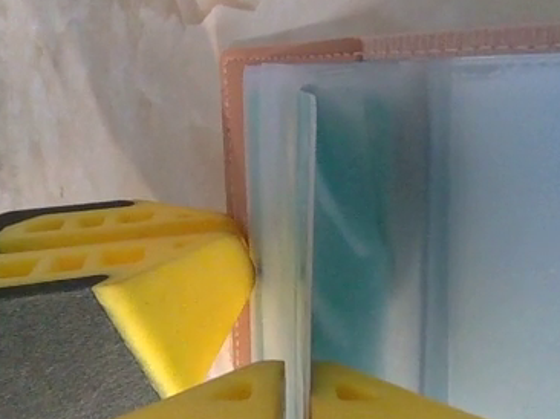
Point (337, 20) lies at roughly 5.0 inches from the camera.
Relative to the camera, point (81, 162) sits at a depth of 10.1 inches.
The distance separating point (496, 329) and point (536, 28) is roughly 1.9 inches.
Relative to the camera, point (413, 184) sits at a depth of 4.5 inches.
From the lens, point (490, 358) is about 4.0 inches away.
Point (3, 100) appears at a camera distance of 13.3 inches.
